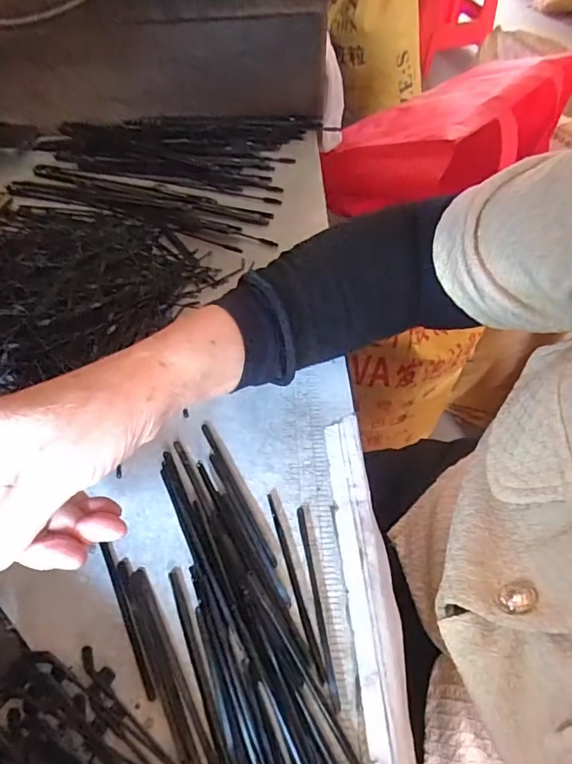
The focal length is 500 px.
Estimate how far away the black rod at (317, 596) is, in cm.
26.7
